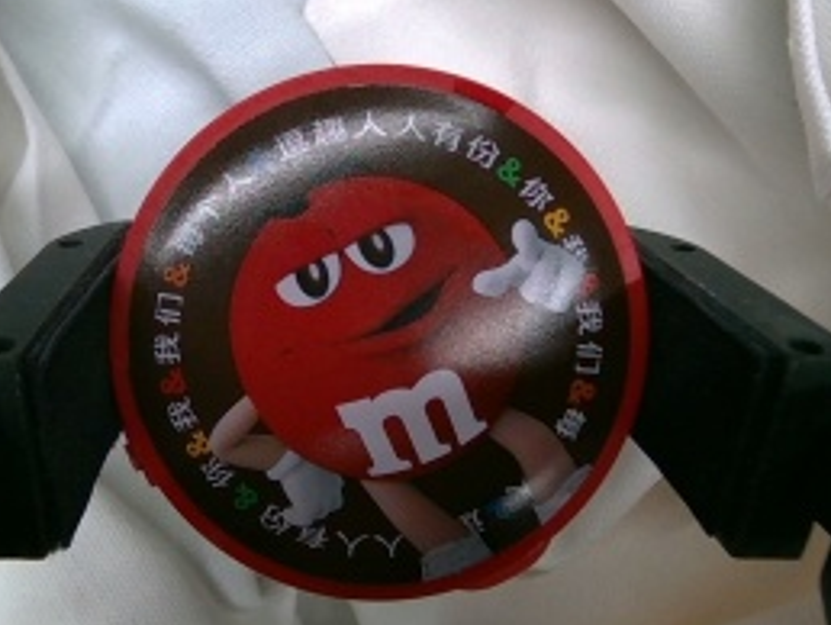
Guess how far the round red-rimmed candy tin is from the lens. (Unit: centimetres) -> Somewhere near 7.3 centimeters.
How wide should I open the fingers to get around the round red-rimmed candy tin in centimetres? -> I'd estimate 5.7 centimeters.
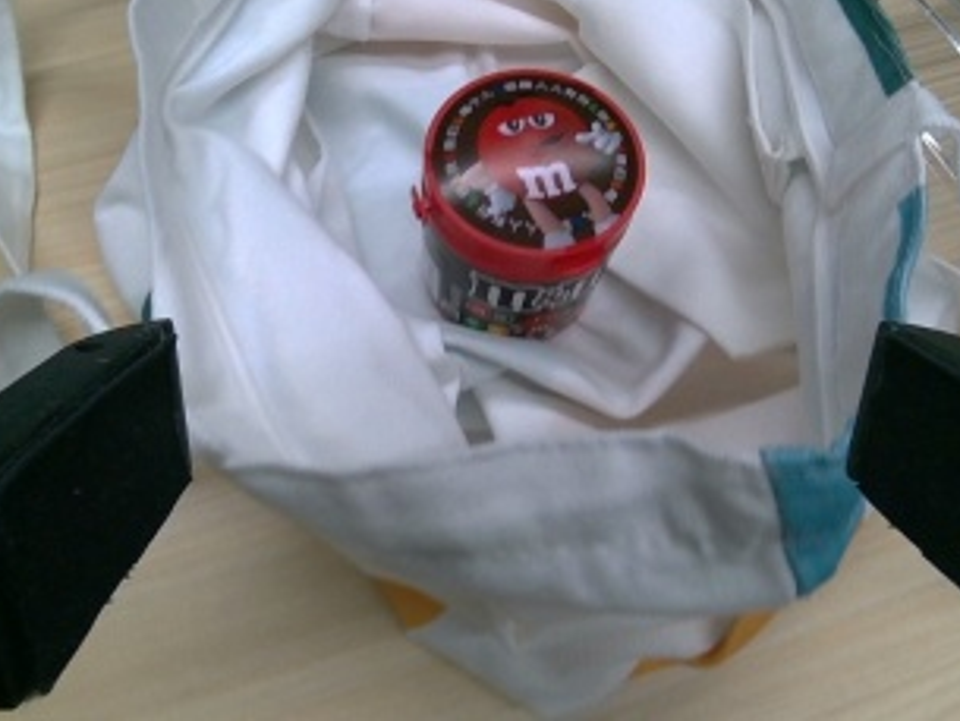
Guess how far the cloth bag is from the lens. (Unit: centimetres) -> Somewhere near 13.9 centimeters.
